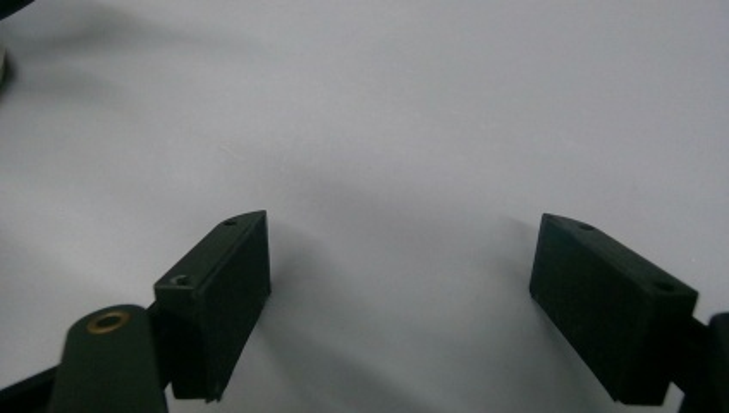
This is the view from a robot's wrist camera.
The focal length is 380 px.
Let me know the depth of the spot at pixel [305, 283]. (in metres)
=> 0.104
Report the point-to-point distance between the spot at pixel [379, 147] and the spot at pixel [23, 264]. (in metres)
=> 0.111
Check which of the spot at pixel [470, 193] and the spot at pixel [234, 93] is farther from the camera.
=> spot at pixel [234, 93]
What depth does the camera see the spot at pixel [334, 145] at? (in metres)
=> 0.129
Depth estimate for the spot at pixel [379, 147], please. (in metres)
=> 0.128
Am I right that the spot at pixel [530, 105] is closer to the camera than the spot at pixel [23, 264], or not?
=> No
